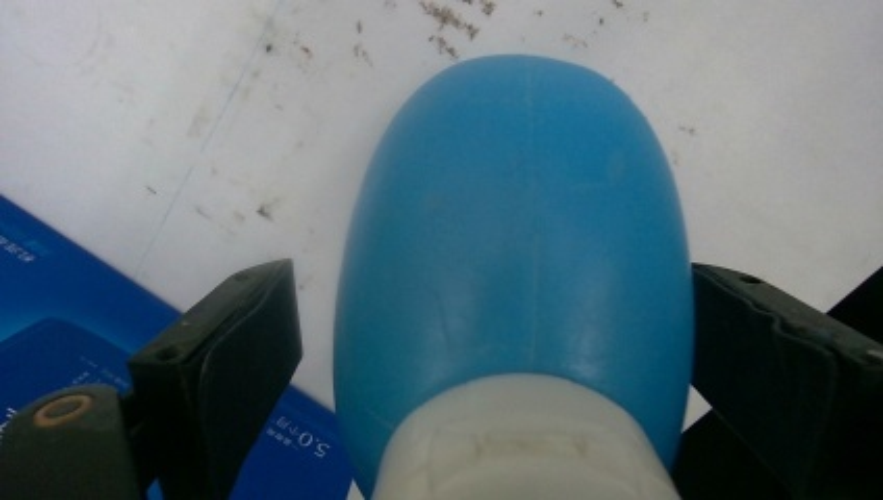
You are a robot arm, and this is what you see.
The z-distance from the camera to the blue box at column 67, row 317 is 20.0 cm.
